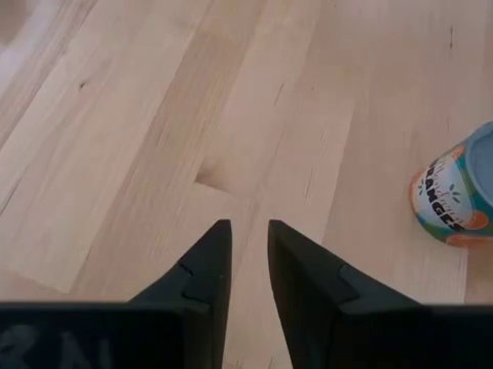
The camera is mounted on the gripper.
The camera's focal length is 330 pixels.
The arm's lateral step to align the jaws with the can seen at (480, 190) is 12.6 centimetres to the right.
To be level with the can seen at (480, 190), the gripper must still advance 6.7 centimetres.
